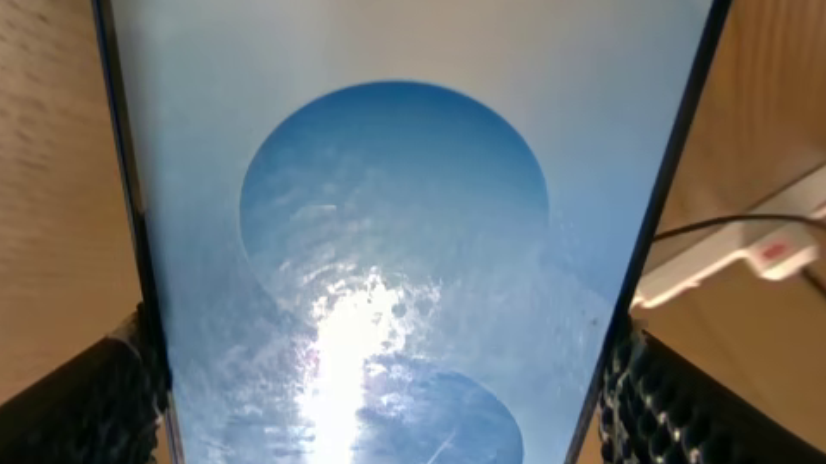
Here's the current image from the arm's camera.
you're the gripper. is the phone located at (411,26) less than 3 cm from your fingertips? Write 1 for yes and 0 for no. 0
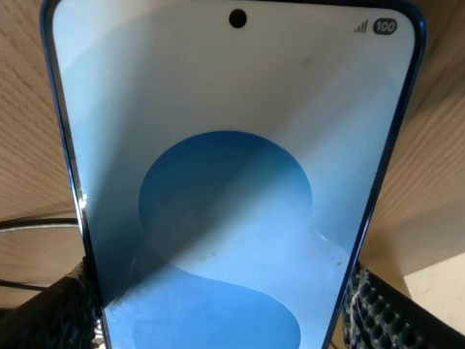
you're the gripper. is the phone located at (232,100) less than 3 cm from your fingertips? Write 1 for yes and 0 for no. 0
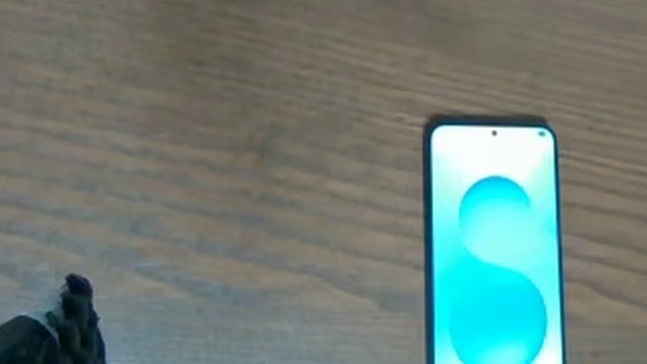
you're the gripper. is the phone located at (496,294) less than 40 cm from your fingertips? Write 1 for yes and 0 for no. 1
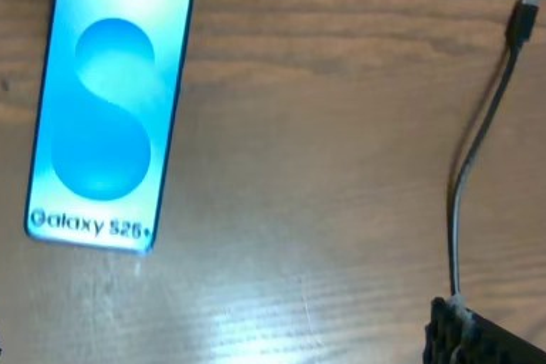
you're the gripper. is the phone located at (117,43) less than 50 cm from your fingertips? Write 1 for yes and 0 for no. 1
